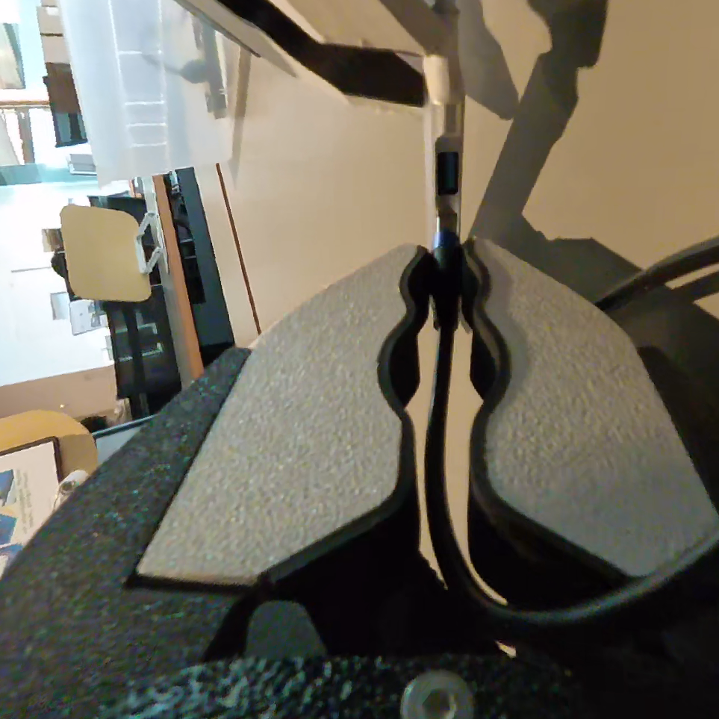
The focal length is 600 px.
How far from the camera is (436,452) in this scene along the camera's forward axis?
124 millimetres

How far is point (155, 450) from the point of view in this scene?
83 millimetres

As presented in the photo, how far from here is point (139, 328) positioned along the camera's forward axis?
2.59 m

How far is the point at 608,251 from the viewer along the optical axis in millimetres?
120

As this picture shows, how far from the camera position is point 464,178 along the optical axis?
0.554ft

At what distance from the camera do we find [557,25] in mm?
119

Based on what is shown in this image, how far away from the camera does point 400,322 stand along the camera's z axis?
3.92 inches

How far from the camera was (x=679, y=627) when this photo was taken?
57 mm

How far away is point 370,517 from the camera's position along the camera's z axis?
0.07m
